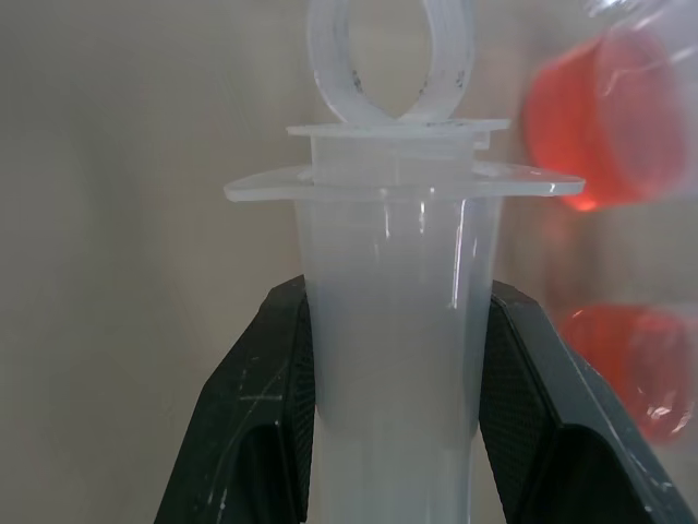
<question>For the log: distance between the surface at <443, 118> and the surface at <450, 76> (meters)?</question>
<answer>Approx. 0.008 m.</answer>
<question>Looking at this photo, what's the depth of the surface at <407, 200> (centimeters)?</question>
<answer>Approx. 7.0 cm.</answer>
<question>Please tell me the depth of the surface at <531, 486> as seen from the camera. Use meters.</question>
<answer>Approx. 0.062 m.</answer>
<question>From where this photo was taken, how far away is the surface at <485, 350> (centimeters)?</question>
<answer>Approx. 7.8 cm.</answer>
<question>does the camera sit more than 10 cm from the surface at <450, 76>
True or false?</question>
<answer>False.</answer>
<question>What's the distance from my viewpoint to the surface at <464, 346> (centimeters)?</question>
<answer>Approx. 7.6 cm.</answer>
